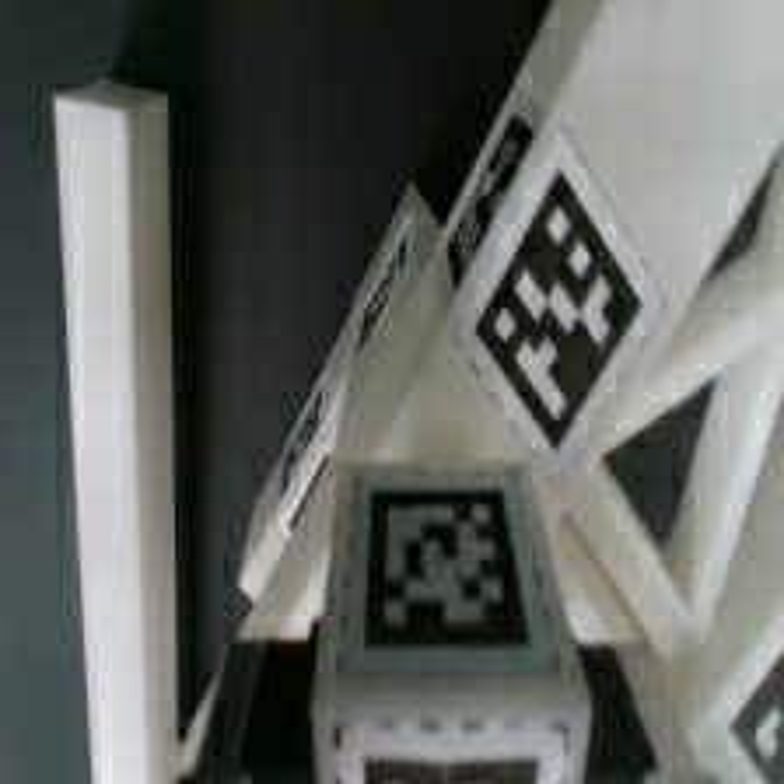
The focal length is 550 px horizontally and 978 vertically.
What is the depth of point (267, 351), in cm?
20.1
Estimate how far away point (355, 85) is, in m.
0.18
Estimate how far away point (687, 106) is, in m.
0.09
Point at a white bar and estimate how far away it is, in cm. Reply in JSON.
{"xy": [113, 141], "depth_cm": 15.6}
